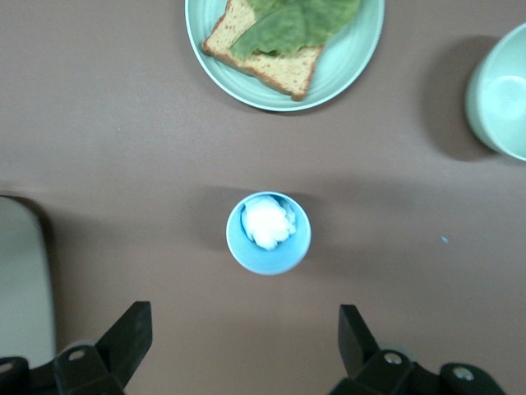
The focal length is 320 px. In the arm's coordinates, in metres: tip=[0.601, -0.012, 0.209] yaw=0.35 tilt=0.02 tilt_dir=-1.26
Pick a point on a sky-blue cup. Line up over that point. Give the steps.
Sky-blue cup: at (276, 261)
Going straight down, the gripper lands at: (256, 242)
Gap right in the picture ≈ 0.020 m
Gap up in the picture ≈ -0.015 m
Picture right, in the arm's axes = (cos(yaw), sin(yaw)) = (cos(0.35), sin(0.35)) = (0.939, 0.343)
Picture up, in the arm's axes = (-sin(yaw), cos(yaw)) = (-0.343, 0.939)
Move = gap right * picture right + gap up * picture up = 0.020 * (0.939, 0.343) + (-0.015) * (-0.343, 0.939) = (0.024, -0.007) m
New position = tip + move = (0.601, -0.012) + (0.024, -0.007) = (0.625, -0.019) m
Distance to move = sqrt(0.024^2 + (-0.007)^2) = 0.025 m
Lined up to begin with (within 0.02 m)? 0.025 >= 0.02, so no
